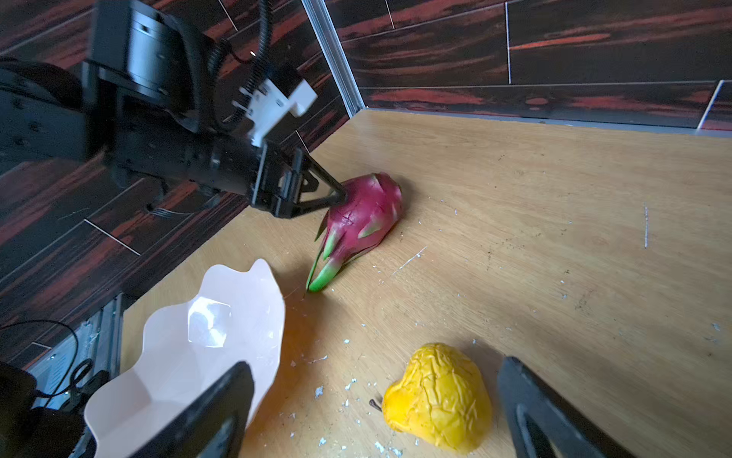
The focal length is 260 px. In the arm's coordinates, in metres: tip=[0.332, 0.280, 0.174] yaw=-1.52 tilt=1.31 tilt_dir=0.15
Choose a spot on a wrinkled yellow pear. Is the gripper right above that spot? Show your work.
Wrinkled yellow pear: at (435, 406)
Going straight down, the gripper lands at: (439, 440)
Gap right in the image: about 0.002 m
Gap up in the image: about 0.016 m
Image right, in the arm's axes = (cos(yaw), sin(yaw)) = (cos(-1.52), sin(-1.52)) = (0.051, -0.999)
Image up, in the arm's axes = (-sin(yaw), cos(yaw)) = (0.999, 0.051)
Move = gap right * image right + gap up * image up = 0.002 * (0.051, -0.999) + 0.016 * (0.999, 0.051) = (0.016, -0.001) m
Target = tip + move = (0.332, 0.280) + (0.016, -0.001) = (0.348, 0.279) m
Length of the move = sqrt(0.016^2 + (-0.001)^2) = 0.016 m
Lined up (within 0.02 m)? 0.016 < 0.02, so yes
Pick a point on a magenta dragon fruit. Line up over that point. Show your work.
Magenta dragon fruit: at (357, 223)
Going straight down, the gripper lands at: (439, 440)
Gap right in the image: about -0.061 m
Gap up in the image: about 0.210 m
Image right, in the arm's axes = (cos(yaw), sin(yaw)) = (cos(-1.52), sin(-1.52)) = (0.051, -0.999)
Image up, in the arm's axes = (-sin(yaw), cos(yaw)) = (0.999, 0.051)
Move = gap right * image right + gap up * image up = -0.061 * (0.051, -0.999) + 0.210 * (0.999, 0.051) = (0.207, 0.072) m
Target = tip + move = (0.332, 0.280) + (0.207, 0.072) = (0.539, 0.352) m
Length of the move = sqrt(0.207^2 + 0.072^2) = 0.219 m
Lined up before moving (within 0.02 m)? 0.219 >= 0.02, so no
